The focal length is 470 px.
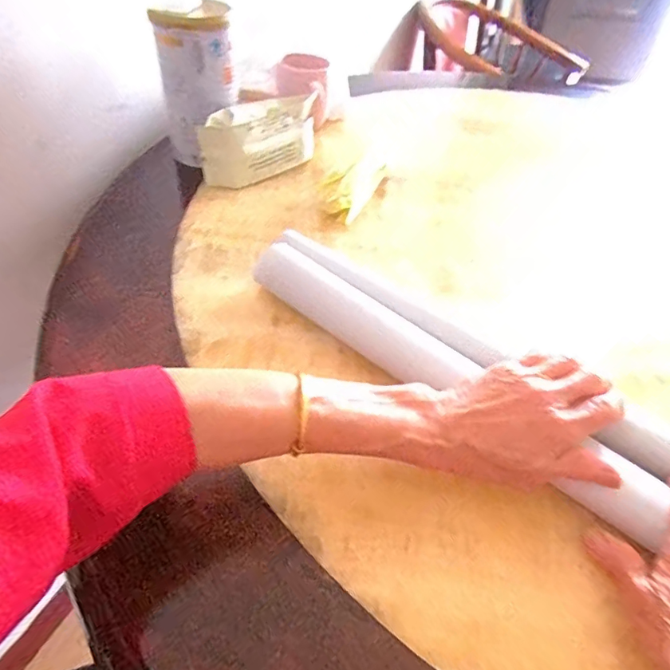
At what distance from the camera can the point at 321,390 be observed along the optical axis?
0.298 m

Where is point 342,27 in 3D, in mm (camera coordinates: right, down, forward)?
(21, -832, 1282)

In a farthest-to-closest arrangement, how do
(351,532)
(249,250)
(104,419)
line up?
(249,250) > (351,532) > (104,419)

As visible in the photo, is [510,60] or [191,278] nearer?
[191,278]

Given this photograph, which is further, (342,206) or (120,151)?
(120,151)

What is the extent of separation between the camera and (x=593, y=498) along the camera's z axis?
0.327 m

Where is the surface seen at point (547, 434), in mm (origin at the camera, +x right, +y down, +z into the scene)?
(137, 64, 306)

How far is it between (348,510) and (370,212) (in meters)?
0.405

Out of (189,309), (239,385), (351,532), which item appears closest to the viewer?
(239,385)

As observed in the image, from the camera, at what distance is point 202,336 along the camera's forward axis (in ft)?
1.402

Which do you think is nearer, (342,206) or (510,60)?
(342,206)

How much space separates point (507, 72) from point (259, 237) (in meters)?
1.903

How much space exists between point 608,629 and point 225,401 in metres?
0.271

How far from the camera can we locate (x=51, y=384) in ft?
0.785

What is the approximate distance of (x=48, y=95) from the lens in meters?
0.548

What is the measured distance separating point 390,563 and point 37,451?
0.216 metres

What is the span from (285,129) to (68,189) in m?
0.379

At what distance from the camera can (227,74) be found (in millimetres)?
593

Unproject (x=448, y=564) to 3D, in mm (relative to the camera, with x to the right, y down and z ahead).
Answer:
(74, 150, 309)

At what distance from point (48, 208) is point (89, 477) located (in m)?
0.706

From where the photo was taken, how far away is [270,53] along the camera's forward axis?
0.831 meters

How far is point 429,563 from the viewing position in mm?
308

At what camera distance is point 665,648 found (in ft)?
0.791
